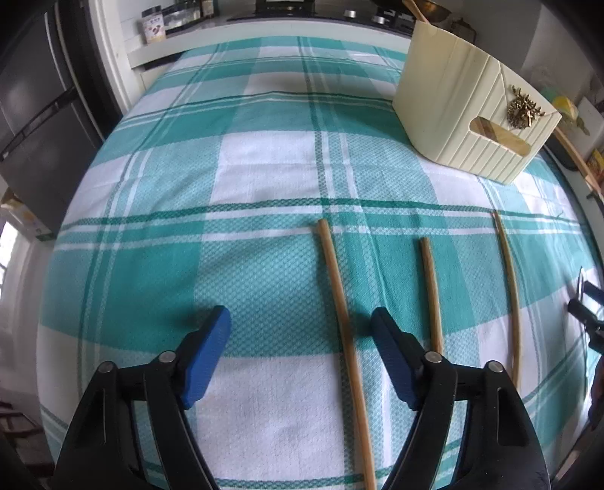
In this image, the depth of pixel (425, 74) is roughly 6in.
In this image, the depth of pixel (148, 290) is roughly 5in.
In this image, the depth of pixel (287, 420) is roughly 4in.
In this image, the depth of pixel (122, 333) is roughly 4in.
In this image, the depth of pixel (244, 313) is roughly 5in.
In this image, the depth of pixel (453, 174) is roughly 7in.
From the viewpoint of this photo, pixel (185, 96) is 9in away.
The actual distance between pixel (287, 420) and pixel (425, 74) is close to 11in.
